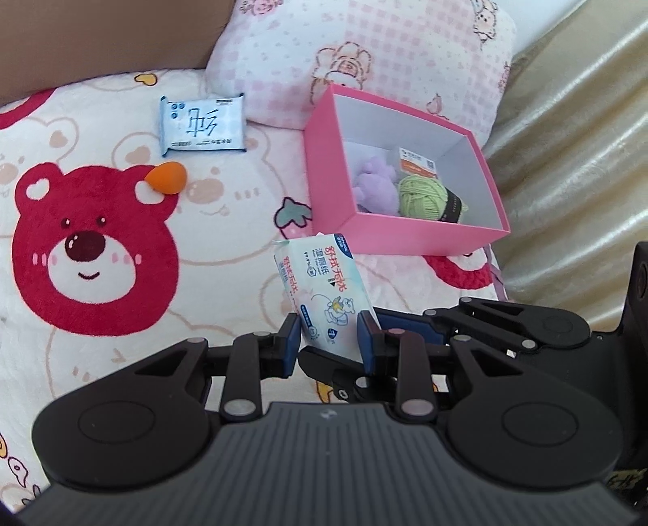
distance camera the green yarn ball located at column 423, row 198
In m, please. 0.403 m
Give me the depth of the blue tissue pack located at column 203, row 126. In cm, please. 35.0 cm
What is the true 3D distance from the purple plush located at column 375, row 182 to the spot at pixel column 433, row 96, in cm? 24.2 cm
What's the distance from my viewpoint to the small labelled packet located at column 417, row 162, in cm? 48.1 cm
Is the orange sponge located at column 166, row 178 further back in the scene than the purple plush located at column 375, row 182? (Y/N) N
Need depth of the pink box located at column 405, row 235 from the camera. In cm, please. 35.9 cm
